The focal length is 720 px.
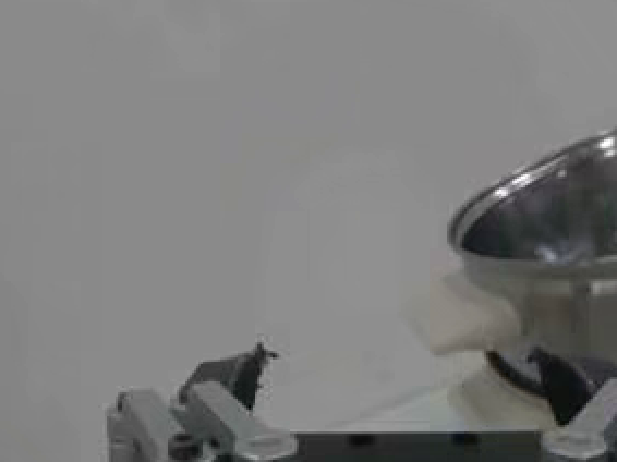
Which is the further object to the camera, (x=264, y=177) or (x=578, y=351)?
(x=264, y=177)

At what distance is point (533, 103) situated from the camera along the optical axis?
2.213ft

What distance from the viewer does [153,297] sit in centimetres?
69.8

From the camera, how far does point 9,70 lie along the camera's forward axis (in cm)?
64.8

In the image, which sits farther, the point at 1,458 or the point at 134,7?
the point at 1,458

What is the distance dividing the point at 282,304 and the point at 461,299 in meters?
0.344

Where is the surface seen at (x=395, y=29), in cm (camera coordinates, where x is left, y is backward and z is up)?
(-8.2, -65.7, 18.8)

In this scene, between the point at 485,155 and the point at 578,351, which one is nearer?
the point at 578,351

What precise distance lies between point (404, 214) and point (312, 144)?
0.366ft

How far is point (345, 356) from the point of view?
0.719m

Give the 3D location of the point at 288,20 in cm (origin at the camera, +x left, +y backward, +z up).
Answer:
(1.7, -65.2, 19.3)

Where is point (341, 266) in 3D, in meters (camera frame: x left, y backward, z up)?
(-0.033, -0.701, -0.034)

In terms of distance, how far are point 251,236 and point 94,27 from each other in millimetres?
235

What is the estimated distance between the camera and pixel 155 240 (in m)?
0.687

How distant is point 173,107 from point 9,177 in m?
0.160

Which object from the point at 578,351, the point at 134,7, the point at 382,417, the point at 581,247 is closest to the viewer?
the point at 578,351

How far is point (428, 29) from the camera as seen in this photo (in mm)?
658

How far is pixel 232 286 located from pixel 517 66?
1.134 ft

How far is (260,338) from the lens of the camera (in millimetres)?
713

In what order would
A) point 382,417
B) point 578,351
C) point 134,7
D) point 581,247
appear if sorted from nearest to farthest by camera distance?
point 578,351 < point 581,247 < point 134,7 < point 382,417

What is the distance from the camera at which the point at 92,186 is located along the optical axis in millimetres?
673

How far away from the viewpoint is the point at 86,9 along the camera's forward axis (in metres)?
0.641

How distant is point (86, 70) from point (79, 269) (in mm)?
183
